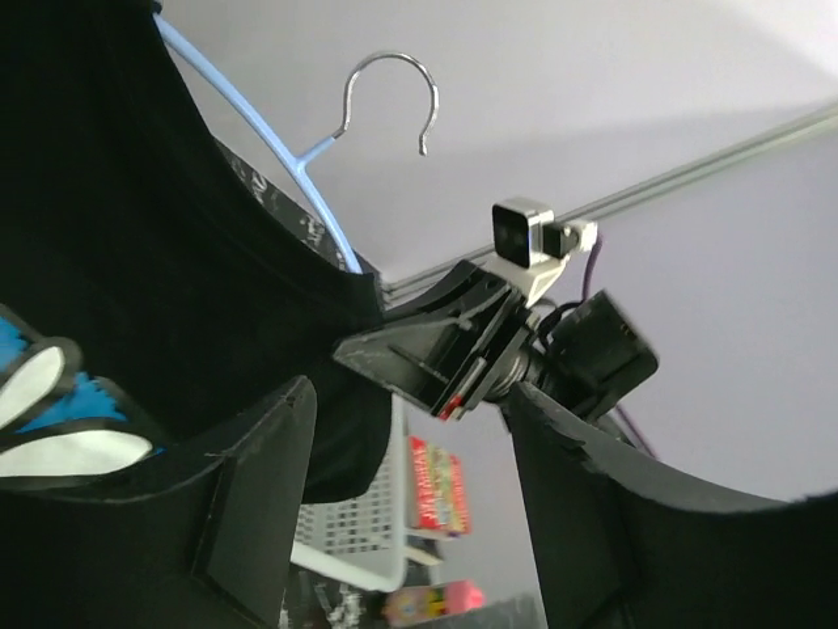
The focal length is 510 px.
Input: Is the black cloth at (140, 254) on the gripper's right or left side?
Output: Left
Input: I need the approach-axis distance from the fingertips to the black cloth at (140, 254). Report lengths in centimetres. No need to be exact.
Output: 12 centimetres
